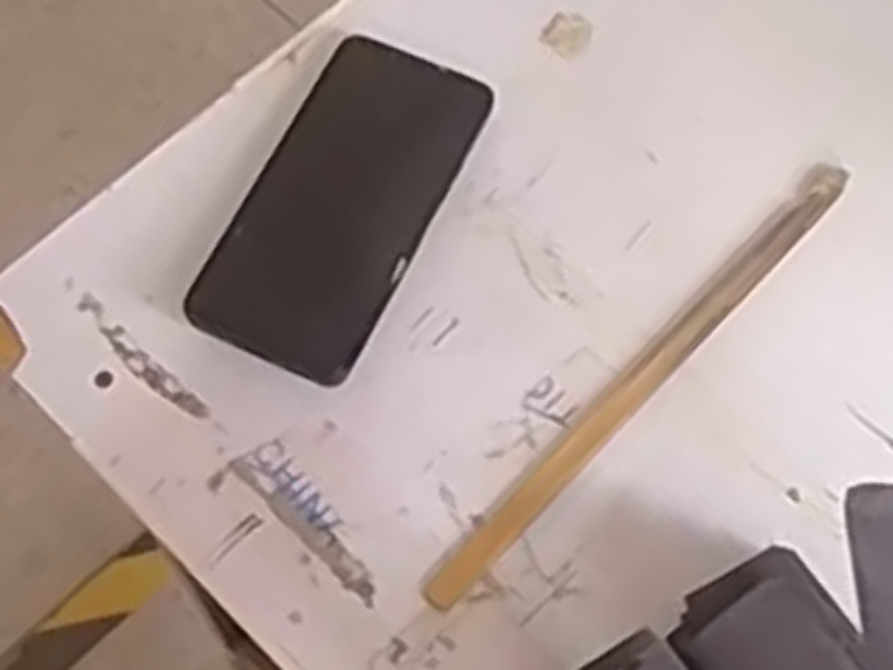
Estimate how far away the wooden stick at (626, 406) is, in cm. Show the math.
Edge pixels: (841, 166), (426, 604)
Physical size across the view ≈ 25.7 cm
Size in pixels = sqrt((841 - 426)^2 + (604 - 166)^2) = 603 px
Focal length ≈ 1350 px
Depth = focal length * physical size / size in pixels = 1350 * 25.7 / 603 = 57.5 cm
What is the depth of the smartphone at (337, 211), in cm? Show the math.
Edge pixels: (424, 58), (255, 355)
Physical size across the view ≈ 15.2 cm
Size in pixels = sqrt((424 - 255)^2 + (355 - 58)^2) = 342 px
Depth = focal length * physical size / size in pixels = 1350 * 15.2 / 342 = 60.0 cm
